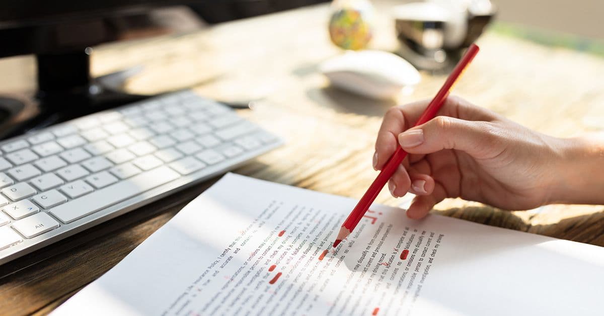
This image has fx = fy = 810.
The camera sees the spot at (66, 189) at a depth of 53 centimeters.
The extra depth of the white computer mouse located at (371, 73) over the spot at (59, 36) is 13 centimeters.
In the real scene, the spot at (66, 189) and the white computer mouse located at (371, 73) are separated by 33 centimeters, point to point.
